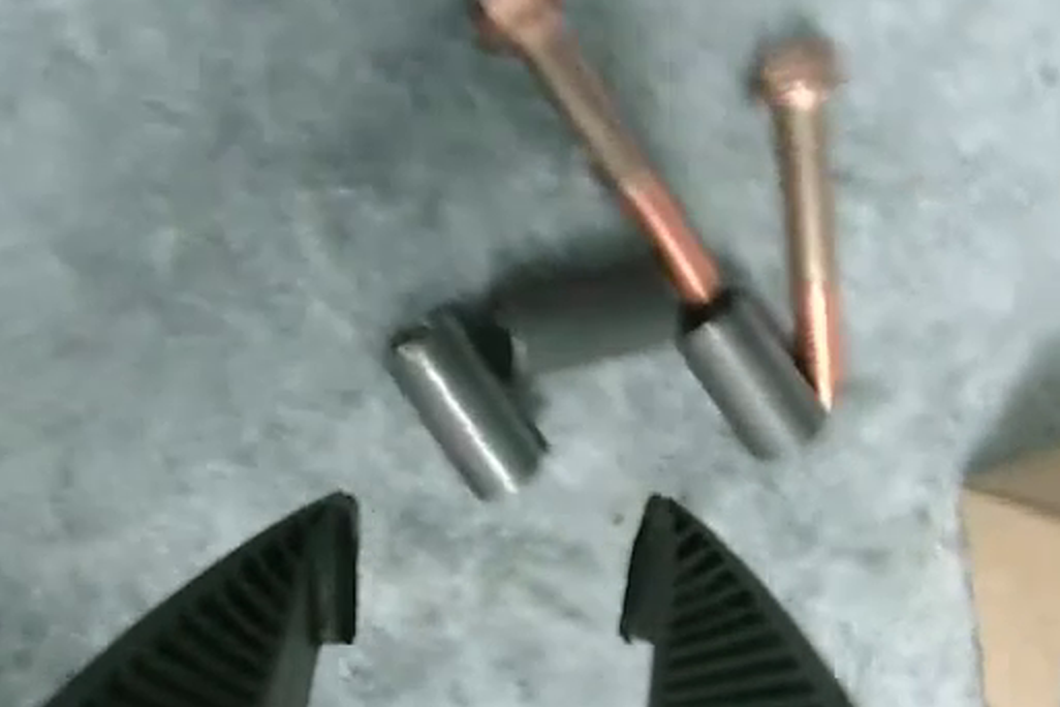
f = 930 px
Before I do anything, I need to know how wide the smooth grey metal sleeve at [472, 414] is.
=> Something like 16 mm.
